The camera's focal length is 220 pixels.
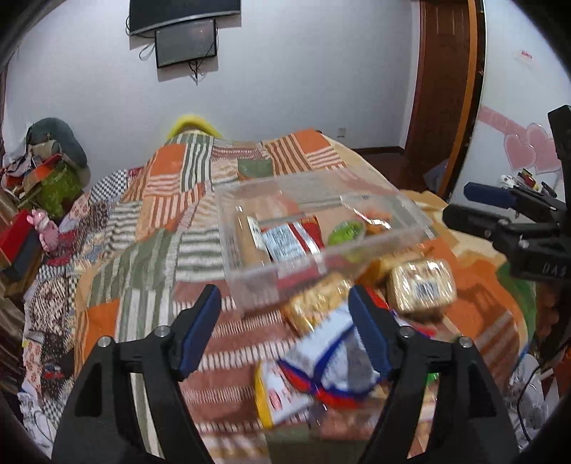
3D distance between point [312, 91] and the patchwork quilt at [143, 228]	1.58 m
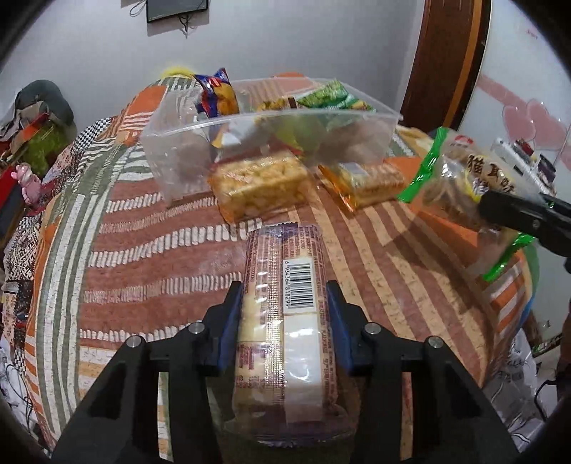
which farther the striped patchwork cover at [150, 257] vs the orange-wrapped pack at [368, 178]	the orange-wrapped pack
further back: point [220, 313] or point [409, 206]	point [409, 206]
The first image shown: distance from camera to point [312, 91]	1.47 m
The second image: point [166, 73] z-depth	1.03 m
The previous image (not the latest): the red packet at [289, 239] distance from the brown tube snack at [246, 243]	0.05 m
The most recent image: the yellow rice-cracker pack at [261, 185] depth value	0.16 m
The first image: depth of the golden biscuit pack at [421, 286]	0.20 m
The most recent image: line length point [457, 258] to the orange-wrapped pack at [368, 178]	0.11 m
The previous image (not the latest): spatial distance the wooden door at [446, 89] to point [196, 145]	2.09 m
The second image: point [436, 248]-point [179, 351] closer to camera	point [179, 351]
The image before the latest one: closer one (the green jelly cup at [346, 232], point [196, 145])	the green jelly cup at [346, 232]
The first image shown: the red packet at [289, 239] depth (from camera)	0.27 m
